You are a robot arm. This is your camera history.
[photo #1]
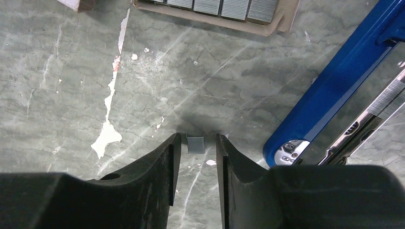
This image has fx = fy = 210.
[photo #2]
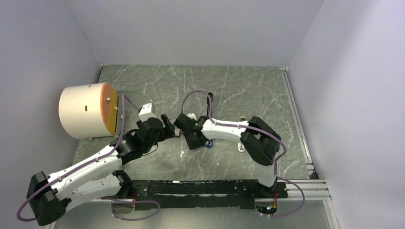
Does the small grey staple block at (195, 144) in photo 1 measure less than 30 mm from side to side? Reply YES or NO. YES
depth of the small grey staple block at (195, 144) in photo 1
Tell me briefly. 154 mm.
